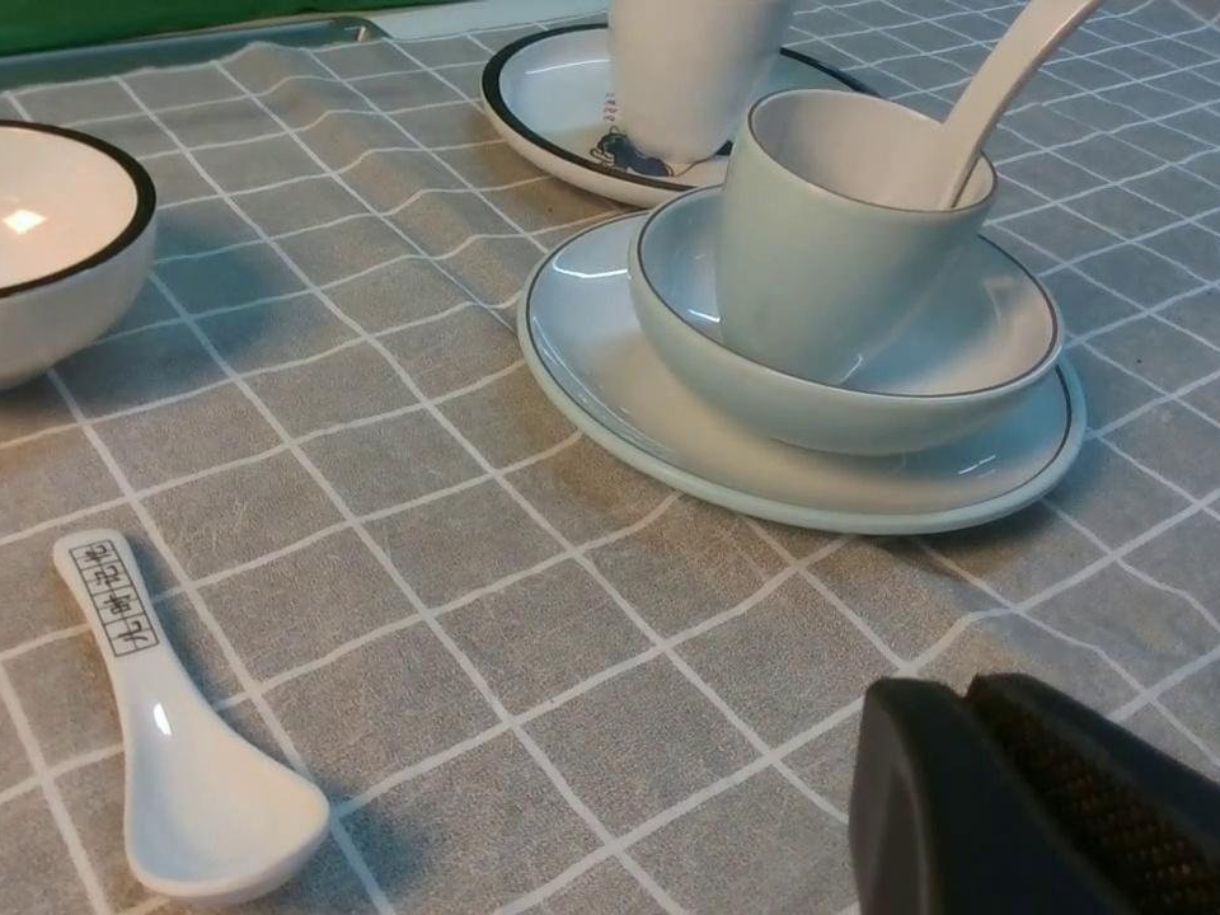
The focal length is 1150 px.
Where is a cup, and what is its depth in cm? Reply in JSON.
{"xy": [839, 262], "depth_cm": 31.5}
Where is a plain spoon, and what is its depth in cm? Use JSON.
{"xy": [224, 811], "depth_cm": 23.9}
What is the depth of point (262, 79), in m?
0.551
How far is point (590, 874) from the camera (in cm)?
24.9
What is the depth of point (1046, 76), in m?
0.649
